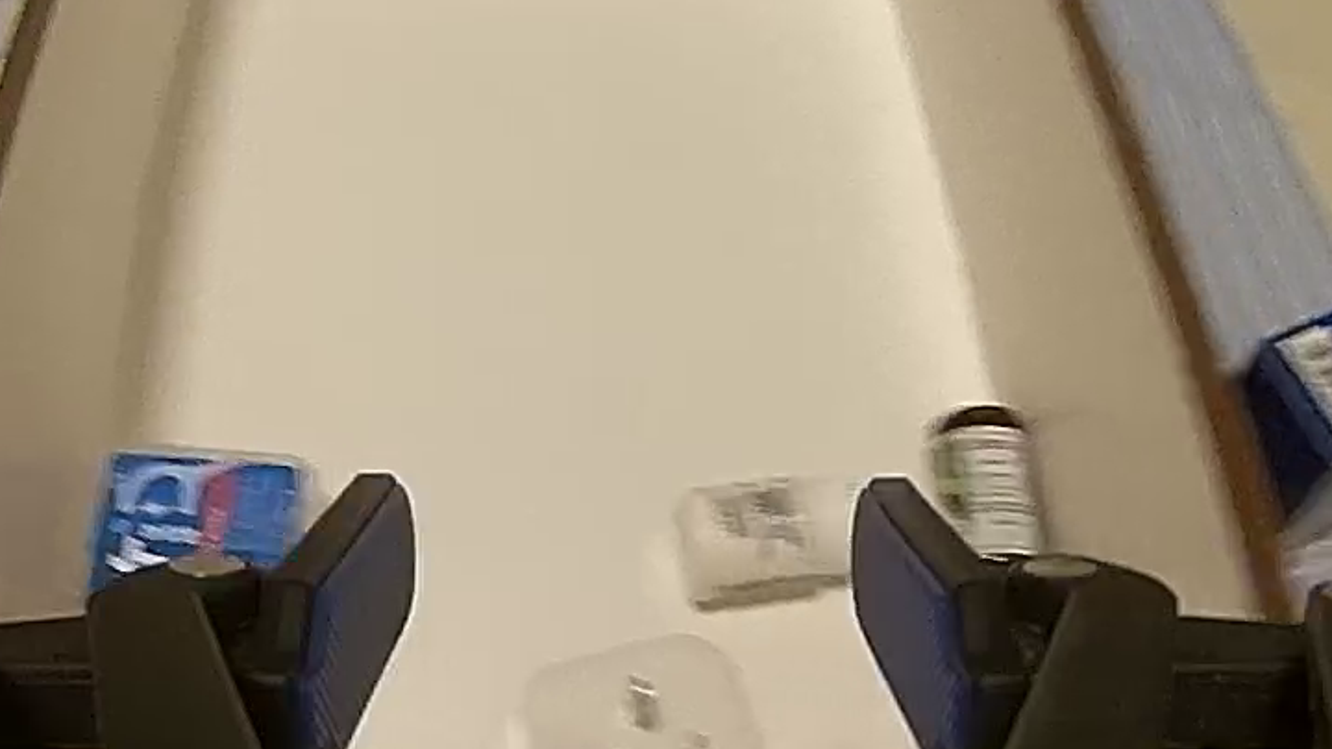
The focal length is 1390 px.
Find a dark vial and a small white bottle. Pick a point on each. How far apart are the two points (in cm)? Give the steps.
Dark vial: pixel (985, 476), depth ≈ 33.7 cm
Small white bottle: pixel (763, 540), depth ≈ 32.3 cm
Difference across the image ≈ 5.9 cm
Depth difference = 33.7 - 32.3 = 1.4 cm
Straight-line distance = sqrt(difference across the image^2 + depth difference^2) = sqrt(5.9^2 + 1.4^2) = 6.1 cm
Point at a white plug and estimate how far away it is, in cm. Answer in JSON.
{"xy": [652, 735], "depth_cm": 28.4}
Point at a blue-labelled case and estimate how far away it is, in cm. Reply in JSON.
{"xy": [198, 503], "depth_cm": 30.9}
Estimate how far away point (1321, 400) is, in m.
0.311
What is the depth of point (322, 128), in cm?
42.9
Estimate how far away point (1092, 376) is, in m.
0.308
